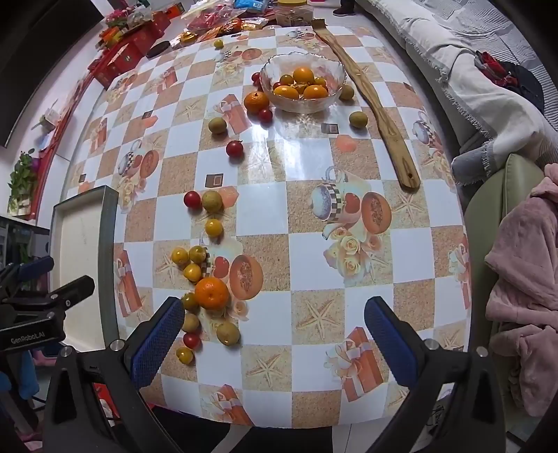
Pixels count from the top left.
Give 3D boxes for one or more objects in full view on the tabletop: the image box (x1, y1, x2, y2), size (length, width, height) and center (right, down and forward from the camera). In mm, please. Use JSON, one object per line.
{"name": "green-brown round fruit", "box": [216, 321, 240, 346], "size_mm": [27, 25, 17], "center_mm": [-58, 126, 226]}
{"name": "green-brown round fruit", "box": [349, 112, 368, 128], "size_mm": [26, 20, 22], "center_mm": [114, -152, 269]}
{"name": "green-brown round fruit", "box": [202, 190, 223, 213], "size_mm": [25, 23, 21], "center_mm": [-82, -30, 261]}
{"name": "red cherry tomato", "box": [183, 191, 202, 209], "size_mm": [21, 19, 17], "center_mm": [-112, -34, 267]}
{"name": "red cherry tomato", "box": [226, 140, 243, 158], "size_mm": [20, 20, 20], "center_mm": [-57, -103, 275]}
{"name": "green-brown round fruit", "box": [208, 118, 227, 134], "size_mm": [23, 20, 22], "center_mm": [-87, -147, 287]}

